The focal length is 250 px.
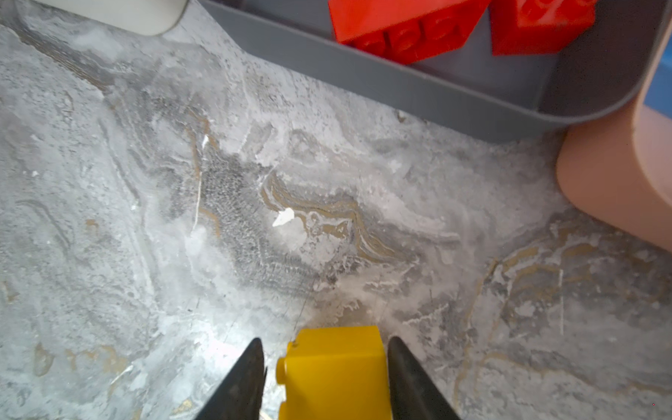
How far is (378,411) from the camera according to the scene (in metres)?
0.090

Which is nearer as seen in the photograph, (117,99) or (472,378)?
(472,378)

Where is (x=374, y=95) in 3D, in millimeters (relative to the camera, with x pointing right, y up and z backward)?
(19, 54, -126)

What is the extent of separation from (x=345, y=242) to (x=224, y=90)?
10.6 centimetres

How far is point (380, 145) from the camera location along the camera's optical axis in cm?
13.2

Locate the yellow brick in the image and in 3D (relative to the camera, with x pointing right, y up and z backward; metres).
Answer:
(335, 379), at (0.000, -0.058, -0.091)

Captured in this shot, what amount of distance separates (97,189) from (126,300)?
64 mm

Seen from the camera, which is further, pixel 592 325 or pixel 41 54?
pixel 41 54

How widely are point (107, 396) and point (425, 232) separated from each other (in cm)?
18.6

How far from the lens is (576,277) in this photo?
12.0cm

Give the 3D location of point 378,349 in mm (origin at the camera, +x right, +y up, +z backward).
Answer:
(16, -49, -95)

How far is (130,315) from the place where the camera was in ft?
0.432

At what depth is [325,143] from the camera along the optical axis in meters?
0.134

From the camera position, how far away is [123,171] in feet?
0.460

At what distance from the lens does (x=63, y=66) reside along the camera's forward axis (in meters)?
0.150

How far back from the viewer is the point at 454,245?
125 millimetres

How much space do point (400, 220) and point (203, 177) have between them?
109mm

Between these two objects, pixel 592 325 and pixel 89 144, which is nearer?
pixel 592 325
